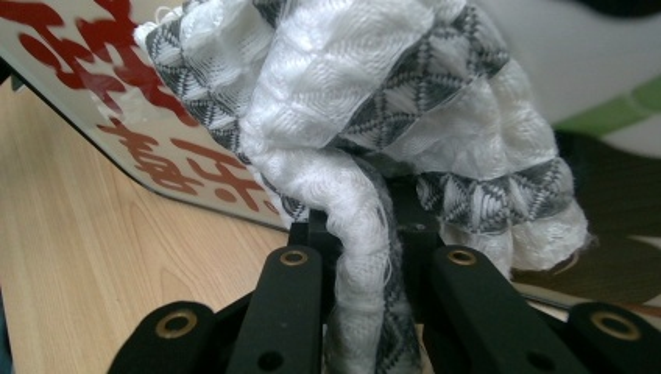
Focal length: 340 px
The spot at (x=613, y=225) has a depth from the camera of nine centimetres.
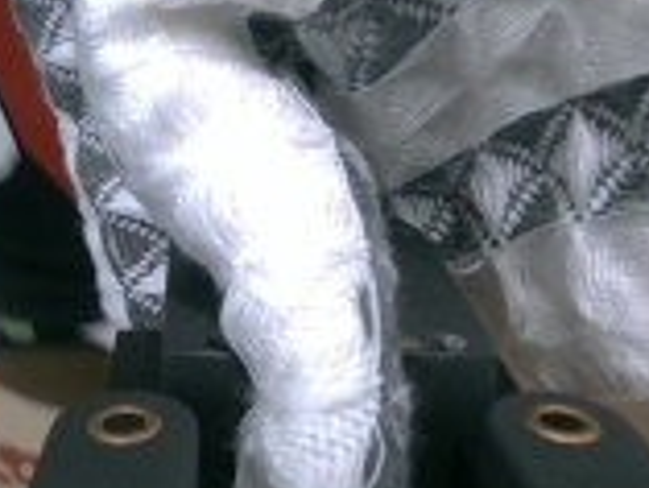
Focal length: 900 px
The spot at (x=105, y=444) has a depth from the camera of seven centimetres.
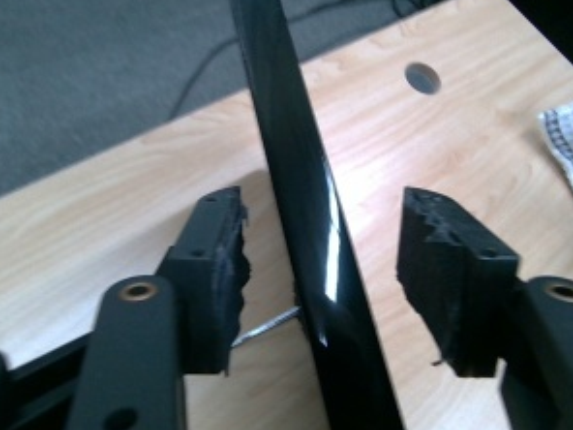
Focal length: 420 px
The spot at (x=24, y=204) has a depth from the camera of thirty-five centimetres.
